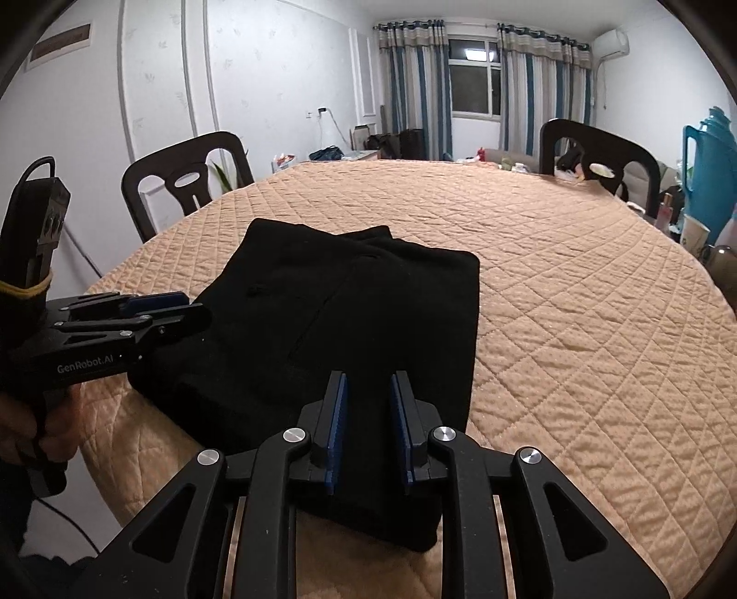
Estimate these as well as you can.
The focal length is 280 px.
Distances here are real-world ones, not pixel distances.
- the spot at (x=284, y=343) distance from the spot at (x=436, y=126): 4.36 m
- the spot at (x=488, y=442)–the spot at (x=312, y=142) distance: 2.79 m
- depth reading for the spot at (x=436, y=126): 3.41 m
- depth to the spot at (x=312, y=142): 2.30 m
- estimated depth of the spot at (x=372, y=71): 2.96 m
